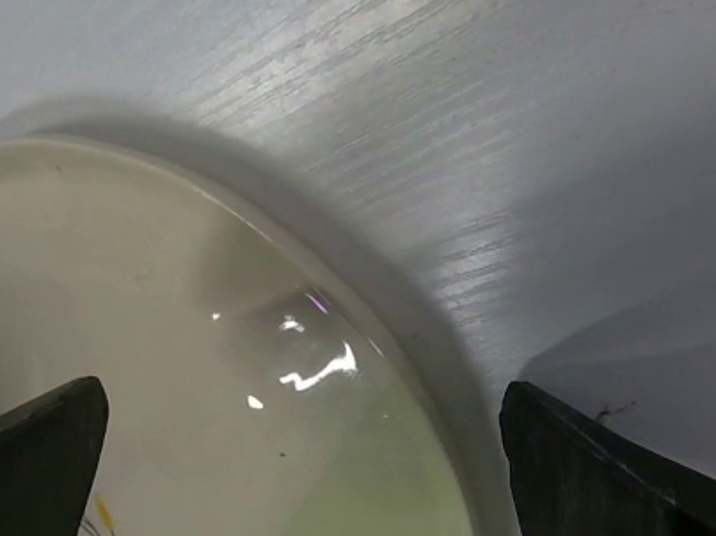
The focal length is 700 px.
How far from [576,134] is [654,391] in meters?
0.053

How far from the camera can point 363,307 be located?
158 mm

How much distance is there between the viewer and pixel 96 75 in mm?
165

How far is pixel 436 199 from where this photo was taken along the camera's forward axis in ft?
0.464

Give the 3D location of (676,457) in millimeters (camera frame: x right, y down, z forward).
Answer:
(64, 38, 141)

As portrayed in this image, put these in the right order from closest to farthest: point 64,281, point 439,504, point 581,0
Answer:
point 581,0 < point 439,504 < point 64,281

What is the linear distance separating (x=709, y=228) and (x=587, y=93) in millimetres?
31

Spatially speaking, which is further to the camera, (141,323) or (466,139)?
(141,323)

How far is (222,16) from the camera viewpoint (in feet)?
0.479

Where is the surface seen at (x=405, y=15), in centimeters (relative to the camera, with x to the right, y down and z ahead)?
(0.9, -4.6, 13.0)

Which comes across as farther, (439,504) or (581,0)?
(439,504)

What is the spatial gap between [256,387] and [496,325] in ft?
0.220

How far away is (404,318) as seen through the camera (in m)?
0.155

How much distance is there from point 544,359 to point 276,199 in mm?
67

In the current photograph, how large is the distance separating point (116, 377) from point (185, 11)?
10.8 cm

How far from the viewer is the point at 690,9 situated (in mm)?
112

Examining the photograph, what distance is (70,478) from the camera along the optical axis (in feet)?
0.413

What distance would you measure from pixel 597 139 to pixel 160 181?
98 millimetres

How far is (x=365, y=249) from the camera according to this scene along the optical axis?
0.153 m

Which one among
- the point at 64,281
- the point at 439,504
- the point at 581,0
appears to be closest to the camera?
the point at 581,0

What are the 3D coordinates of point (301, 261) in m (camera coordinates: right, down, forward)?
(-0.013, -0.001, 0.155)

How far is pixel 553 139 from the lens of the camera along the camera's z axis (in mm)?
128

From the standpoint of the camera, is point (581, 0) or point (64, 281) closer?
point (581, 0)
